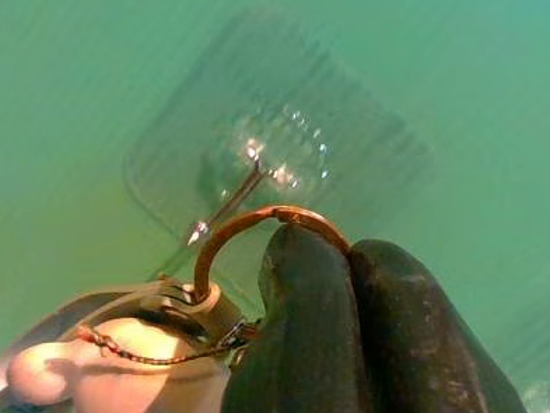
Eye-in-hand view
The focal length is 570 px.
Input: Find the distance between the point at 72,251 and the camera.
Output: 15.9 centimeters
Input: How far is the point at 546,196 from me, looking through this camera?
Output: 13.5 centimeters
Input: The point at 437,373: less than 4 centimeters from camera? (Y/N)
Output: N
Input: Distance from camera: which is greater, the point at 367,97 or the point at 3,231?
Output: the point at 3,231
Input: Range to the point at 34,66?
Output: 15.1 centimeters
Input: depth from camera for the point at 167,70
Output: 14.6 centimeters
